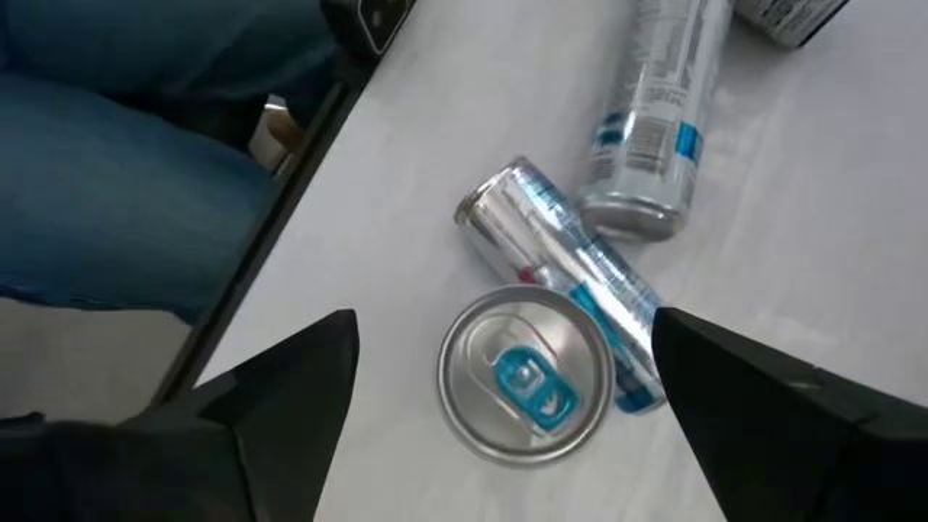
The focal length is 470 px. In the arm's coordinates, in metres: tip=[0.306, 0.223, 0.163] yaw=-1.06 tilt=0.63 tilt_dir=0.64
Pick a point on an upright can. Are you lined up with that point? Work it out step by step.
Upright can: pixel (525, 374)
Where the gripper would land if lowered straight down: (503, 351)
Offset right in the picture ≈ 0.006 m
Offset up in the picture ≈ -0.007 m
Picture right, in the arm's axes = (cos(yaw), sin(yaw)) = (cos(-1.06), sin(-1.06)) = (0.489, -0.872)
Picture up, in the arm's axes = (-sin(yaw), cos(yaw)) = (0.872, 0.489)
Move = offset right × picture right + offset up × picture up = 0.006 × (0.489, -0.872) + (-0.007) × (0.872, 0.489) = (-0.003, -0.009) m
Target = tip + move = (0.306, 0.223) + (-0.003, -0.009) = (0.303, 0.214) m
Length of the move = √((-0.003)² + (-0.009)²) = 0.009 m
Lined up (within 0.02 m)? 0.009 < 0.02, so yes
